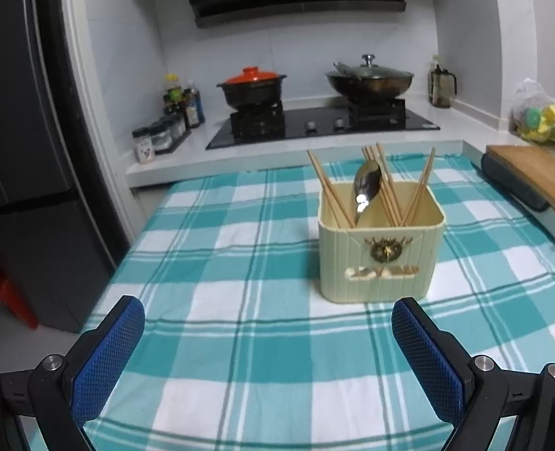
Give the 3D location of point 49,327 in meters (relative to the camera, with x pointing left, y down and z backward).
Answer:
(1.306, 0.607, -1.273)

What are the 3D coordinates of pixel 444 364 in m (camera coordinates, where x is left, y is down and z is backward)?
(-0.049, 0.041, -0.071)

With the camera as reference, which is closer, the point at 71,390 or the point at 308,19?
the point at 71,390

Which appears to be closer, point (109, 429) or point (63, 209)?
point (109, 429)

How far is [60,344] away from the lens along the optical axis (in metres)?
1.19

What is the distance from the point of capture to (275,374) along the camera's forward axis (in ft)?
1.03

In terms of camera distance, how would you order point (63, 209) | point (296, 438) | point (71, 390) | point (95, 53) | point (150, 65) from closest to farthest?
point (71, 390) < point (296, 438) < point (95, 53) < point (63, 209) < point (150, 65)

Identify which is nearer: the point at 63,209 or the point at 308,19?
the point at 63,209

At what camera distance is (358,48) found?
1.09 meters

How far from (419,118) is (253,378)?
969 millimetres

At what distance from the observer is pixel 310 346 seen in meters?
0.34

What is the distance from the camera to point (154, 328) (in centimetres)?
38.5

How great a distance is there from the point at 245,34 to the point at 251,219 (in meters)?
0.92

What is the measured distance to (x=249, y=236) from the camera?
0.56 m

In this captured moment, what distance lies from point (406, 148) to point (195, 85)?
3.102ft

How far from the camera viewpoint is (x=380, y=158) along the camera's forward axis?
16.34 inches

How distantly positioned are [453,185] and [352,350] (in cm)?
50.3

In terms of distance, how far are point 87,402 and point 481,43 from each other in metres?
1.24

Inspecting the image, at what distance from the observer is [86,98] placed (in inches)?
24.33

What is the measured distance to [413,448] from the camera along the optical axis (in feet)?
0.68

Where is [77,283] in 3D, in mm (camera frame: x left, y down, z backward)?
(809, 246, -997)

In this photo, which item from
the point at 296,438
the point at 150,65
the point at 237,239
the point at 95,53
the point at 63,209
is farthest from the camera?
the point at 150,65

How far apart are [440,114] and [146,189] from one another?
3.566 ft
